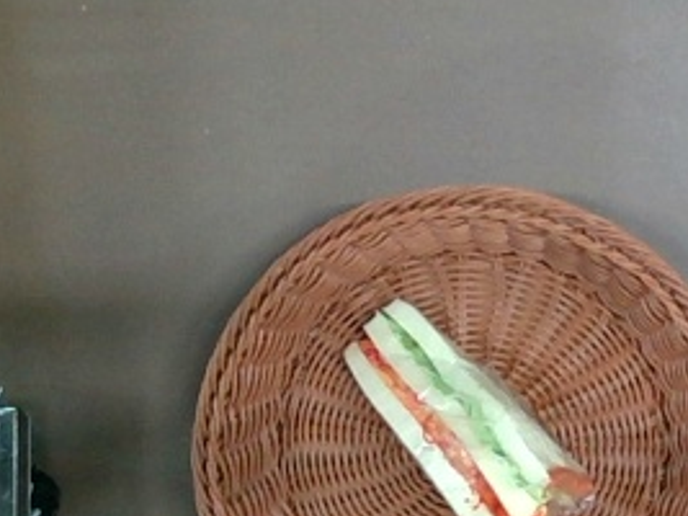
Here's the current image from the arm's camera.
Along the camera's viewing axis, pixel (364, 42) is 56 cm out.
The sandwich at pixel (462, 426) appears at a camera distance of 47 cm.
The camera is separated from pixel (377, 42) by 56 cm.
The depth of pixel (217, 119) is 58 cm.
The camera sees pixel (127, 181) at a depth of 59 cm.
